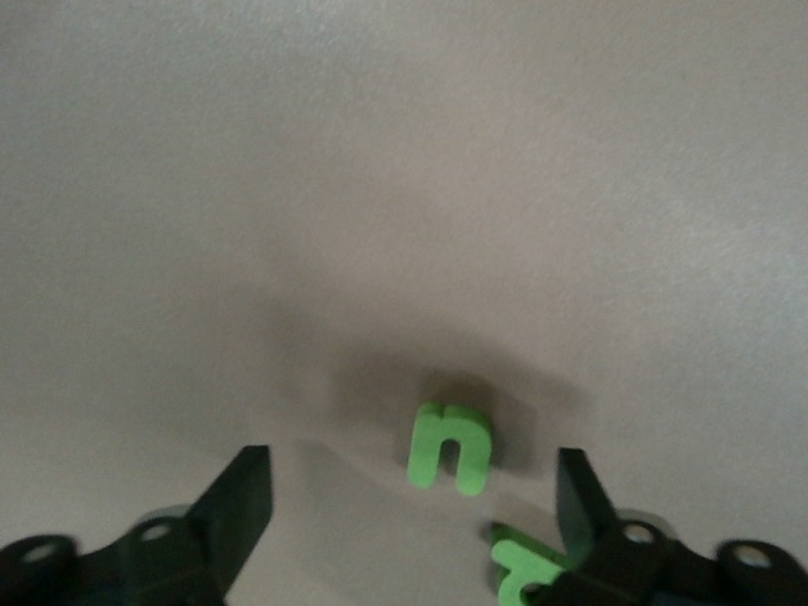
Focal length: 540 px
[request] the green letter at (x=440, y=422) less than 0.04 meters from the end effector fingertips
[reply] yes
